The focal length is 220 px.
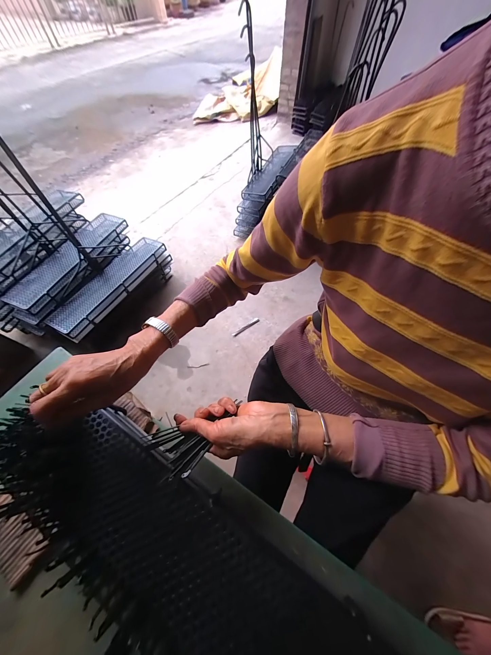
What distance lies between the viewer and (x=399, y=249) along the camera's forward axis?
0.587ft

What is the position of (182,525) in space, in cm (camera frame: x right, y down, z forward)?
(-8.0, 25.0, 28.3)

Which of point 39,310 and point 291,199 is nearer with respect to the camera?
point 291,199

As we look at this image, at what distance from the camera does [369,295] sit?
0.743 ft

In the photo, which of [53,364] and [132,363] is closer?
[132,363]

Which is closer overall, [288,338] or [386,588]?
[288,338]

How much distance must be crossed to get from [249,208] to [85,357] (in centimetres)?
134.9

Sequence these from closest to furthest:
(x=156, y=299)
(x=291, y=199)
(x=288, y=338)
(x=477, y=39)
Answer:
(x=477, y=39), (x=291, y=199), (x=288, y=338), (x=156, y=299)

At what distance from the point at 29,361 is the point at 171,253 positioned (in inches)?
38.44

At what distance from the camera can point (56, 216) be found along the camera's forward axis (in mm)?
898

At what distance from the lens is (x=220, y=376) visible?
107.6 cm

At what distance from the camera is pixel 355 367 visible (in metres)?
0.29

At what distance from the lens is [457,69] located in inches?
5.17

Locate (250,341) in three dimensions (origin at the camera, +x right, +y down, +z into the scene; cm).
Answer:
(2.8, 7.2, 117.3)

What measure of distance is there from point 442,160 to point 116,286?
113.0 cm

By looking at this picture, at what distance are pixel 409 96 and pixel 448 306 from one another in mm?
147

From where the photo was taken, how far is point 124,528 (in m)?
0.28

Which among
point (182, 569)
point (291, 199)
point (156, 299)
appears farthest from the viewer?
point (156, 299)

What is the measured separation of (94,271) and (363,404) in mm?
1257

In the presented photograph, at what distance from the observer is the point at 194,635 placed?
23.9 centimetres

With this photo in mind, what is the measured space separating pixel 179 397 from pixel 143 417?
0.64 m

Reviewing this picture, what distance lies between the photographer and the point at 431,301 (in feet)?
0.59

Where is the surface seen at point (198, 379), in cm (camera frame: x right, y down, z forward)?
(-22.3, 24.9, 105.9)
